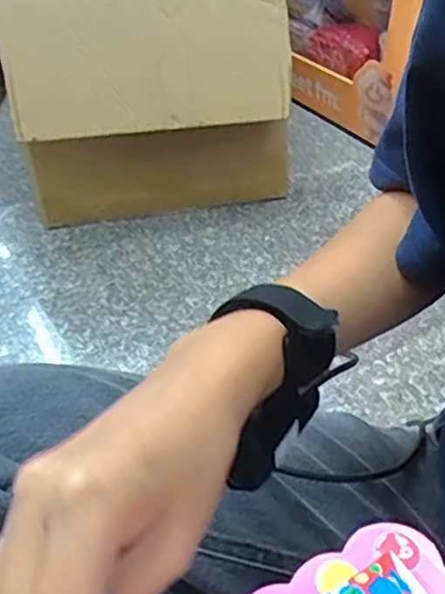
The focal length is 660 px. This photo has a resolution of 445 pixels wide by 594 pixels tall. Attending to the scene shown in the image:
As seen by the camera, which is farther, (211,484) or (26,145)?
(26,145)

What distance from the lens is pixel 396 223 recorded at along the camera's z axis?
381mm

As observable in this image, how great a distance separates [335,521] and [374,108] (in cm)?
82.4

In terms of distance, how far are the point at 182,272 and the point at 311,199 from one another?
26.1cm

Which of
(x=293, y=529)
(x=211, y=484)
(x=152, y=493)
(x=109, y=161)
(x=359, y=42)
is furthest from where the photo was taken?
(x=359, y=42)

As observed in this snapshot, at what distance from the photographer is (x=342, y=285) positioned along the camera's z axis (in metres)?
0.35

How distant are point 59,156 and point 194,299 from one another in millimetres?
265

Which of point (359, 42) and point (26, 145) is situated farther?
point (359, 42)

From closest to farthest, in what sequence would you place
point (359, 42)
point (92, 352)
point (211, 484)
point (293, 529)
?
point (211, 484), point (293, 529), point (92, 352), point (359, 42)

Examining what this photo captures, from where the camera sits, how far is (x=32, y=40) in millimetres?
807

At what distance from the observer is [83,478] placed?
0.21 meters

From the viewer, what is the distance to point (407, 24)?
0.97m

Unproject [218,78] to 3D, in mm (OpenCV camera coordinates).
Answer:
(-5, -283, 844)

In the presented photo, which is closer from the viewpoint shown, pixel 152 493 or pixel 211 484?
pixel 152 493

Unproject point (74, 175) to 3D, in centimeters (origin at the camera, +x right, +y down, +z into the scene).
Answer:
(-20.7, -17.1, 93.6)

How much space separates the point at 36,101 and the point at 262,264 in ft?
1.19

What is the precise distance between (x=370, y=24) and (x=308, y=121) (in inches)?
7.98

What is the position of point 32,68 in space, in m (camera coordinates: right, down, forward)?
(-0.238, -0.288, 0.833)

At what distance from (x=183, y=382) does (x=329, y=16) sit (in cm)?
110.3

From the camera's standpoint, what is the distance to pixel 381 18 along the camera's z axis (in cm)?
110.0

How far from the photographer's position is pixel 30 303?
879mm

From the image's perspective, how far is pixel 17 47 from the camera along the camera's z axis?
0.82 m

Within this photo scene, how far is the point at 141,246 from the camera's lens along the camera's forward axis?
38.18 inches
